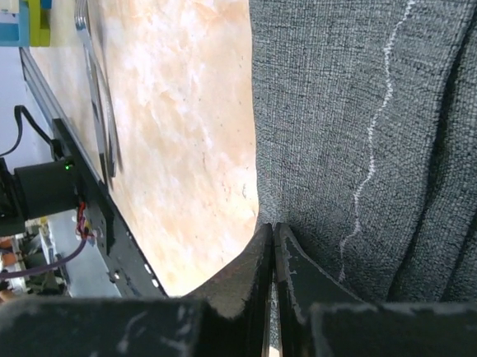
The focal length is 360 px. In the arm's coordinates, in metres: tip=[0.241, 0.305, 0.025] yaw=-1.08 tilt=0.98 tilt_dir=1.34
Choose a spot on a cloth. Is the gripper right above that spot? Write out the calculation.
Cloth: at (441, 88)
Where the gripper would land: (274, 230)
Offset right in the picture: about 0.065 m
Offset up in the picture: about 0.060 m
Picture right, in the arm's axes = (cos(yaw), sin(yaw)) = (cos(-1.08), sin(-1.08)) = (0.471, -0.882)
Picture up, in the arm's axes = (-sin(yaw), cos(yaw)) = (0.882, 0.471)
Move = offset right * picture right + offset up * picture up = 0.065 * (0.471, -0.882) + 0.060 * (0.882, 0.471) = (0.084, -0.029) m
Target = tip + move = (0.241, 0.305) + (0.084, -0.029) = (0.325, 0.276) m
Length of the move = sqrt(0.084^2 + (-0.029)^2) = 0.089 m
Lined up (within 0.02 m)? 0.089 >= 0.02, so no
